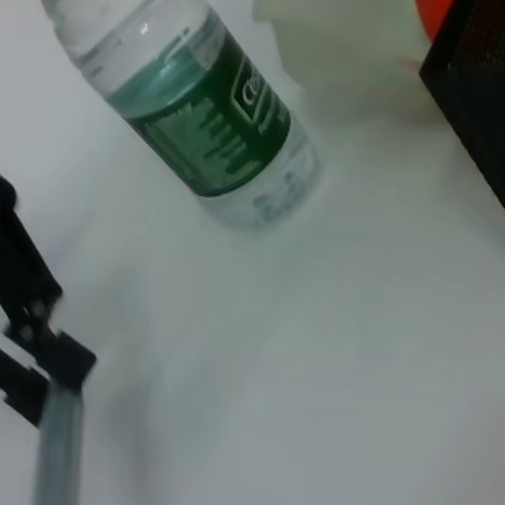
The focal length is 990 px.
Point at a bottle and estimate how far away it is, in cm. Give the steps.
Pixel: (205, 84)
Edge pixels: (95, 89), (206, 0)
Size in pixels = sqrt((206 - 95)^2 + (89 - 0)^2) = 142 px
True size ≈ 5.8 cm
Depth = focal length * true size / size in pixels = 990 * 5.8 / 142 = 40.4 cm
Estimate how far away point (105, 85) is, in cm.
40.6
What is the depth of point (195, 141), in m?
0.419
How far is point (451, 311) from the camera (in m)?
0.366
